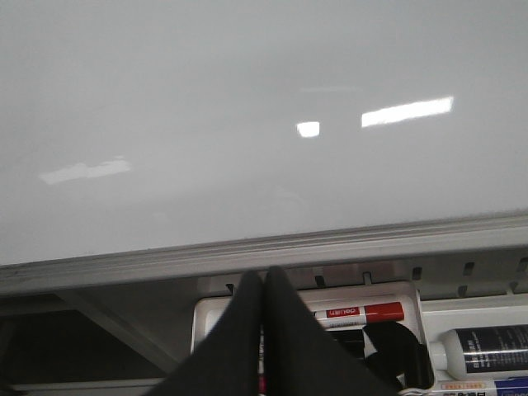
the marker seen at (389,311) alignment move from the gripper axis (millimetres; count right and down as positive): [105, 146]
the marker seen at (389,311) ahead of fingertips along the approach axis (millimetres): 184
